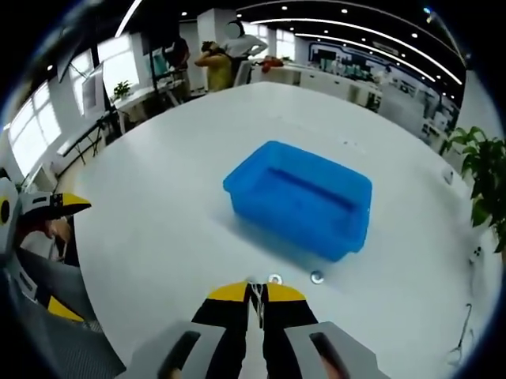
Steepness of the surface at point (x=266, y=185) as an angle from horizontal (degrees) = 4
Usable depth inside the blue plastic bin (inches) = 1.9
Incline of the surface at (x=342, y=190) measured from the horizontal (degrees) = 80
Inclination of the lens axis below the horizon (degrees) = 46
